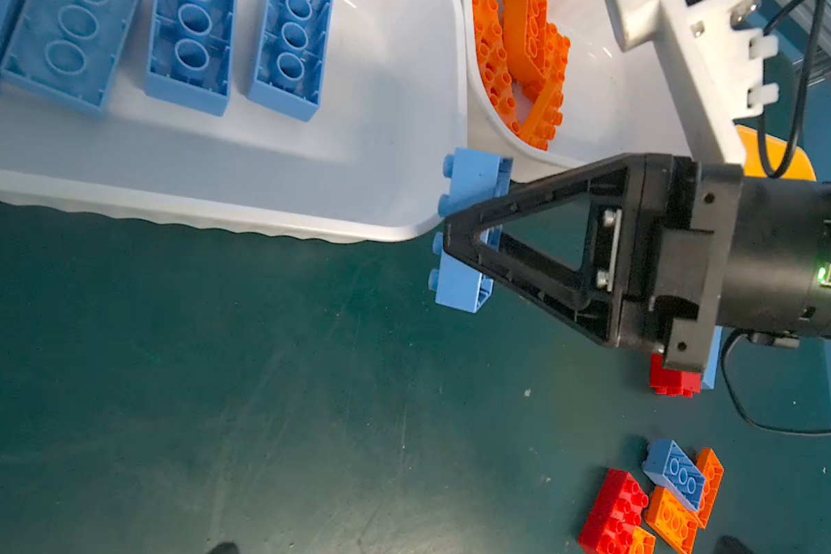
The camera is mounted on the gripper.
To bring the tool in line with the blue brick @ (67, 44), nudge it left.
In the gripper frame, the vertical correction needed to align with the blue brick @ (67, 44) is 8.2 cm up.
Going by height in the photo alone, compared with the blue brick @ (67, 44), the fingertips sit lower.
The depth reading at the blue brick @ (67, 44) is 18.3 cm.
